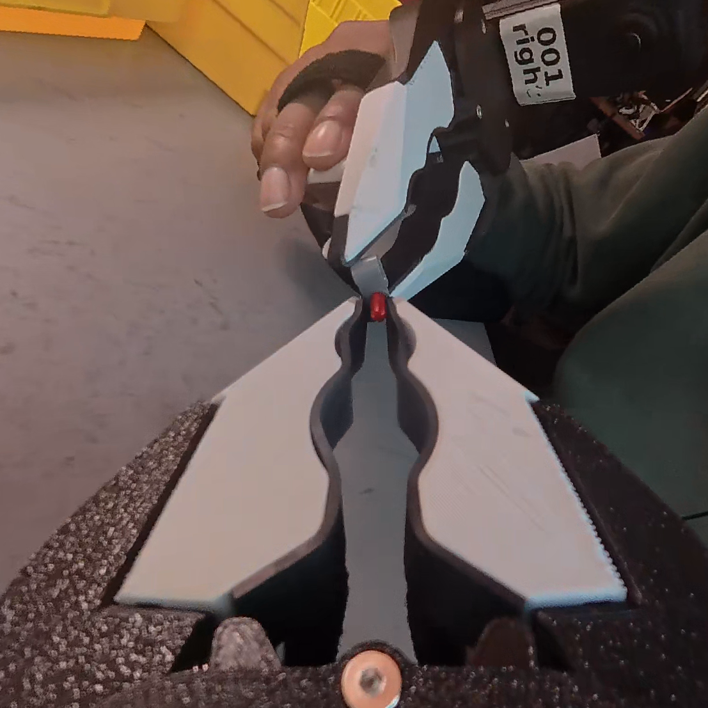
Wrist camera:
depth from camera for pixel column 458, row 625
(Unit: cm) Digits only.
7.2

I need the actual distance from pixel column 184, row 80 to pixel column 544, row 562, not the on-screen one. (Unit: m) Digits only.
0.411

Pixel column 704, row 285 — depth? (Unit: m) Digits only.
0.276

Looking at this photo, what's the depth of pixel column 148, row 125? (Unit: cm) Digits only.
31.5

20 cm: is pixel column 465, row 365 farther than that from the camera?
nope

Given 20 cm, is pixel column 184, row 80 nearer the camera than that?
nope

